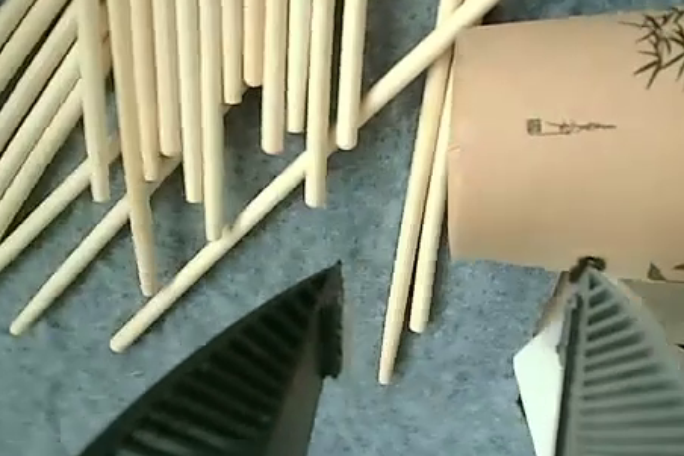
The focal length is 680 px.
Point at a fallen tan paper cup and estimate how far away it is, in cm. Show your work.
Location: (633, 147)
Edges: (646, 11), (646, 279)
Size in pixels = 279 - 11 = 268 px
Real size ~ 5.8 cm
Distance = focal length * real size / size in pixels = 680 * 5.8 / 268 = 14.7 cm
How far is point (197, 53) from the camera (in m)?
0.176
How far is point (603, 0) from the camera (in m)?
0.174
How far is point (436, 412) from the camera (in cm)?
23.4
